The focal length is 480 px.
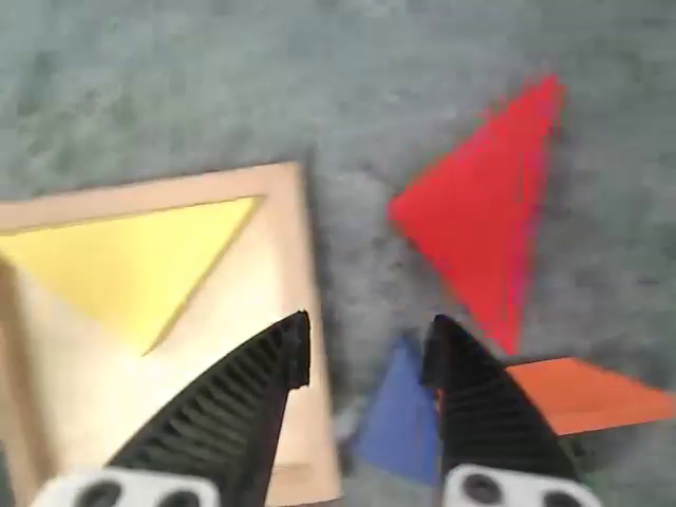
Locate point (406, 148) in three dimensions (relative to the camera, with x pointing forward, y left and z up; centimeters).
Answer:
(16.5, -2.5, 3.4)

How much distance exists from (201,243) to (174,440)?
9.5 cm

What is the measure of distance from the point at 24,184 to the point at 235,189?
8.4 cm

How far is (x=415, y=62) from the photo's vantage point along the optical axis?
6.38 inches

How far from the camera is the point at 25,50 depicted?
0.172m

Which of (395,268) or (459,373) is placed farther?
(395,268)

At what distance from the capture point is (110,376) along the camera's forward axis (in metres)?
0.182

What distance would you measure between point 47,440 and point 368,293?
0.137 m

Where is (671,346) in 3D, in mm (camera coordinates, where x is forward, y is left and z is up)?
(167, -118, -35)

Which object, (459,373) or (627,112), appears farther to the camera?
(627,112)

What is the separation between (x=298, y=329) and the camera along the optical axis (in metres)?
0.111

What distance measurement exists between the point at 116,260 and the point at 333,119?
93 mm

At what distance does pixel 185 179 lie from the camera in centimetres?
16.4

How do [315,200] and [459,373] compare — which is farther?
[315,200]

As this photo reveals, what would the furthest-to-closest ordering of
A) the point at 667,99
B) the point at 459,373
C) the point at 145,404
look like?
1. the point at 145,404
2. the point at 667,99
3. the point at 459,373

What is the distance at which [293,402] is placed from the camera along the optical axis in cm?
17.5

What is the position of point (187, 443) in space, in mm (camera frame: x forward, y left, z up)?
(81, 24, -33)

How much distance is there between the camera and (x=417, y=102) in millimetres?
163

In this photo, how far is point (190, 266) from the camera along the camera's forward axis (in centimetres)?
17.1

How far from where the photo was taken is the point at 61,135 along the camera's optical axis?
175mm

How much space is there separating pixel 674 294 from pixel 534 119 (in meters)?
0.078

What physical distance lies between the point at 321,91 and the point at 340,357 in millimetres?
95

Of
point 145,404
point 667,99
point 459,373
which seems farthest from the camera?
point 145,404
